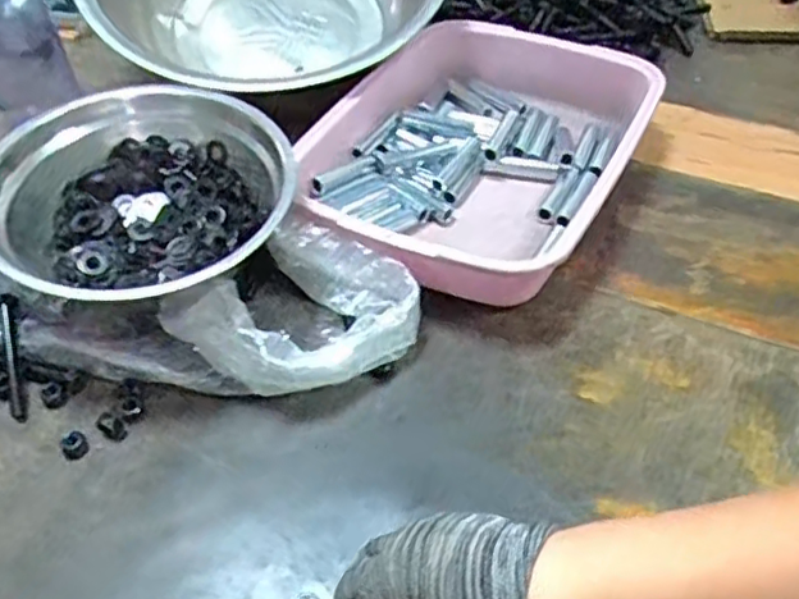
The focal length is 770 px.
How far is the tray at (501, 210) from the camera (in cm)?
65.3
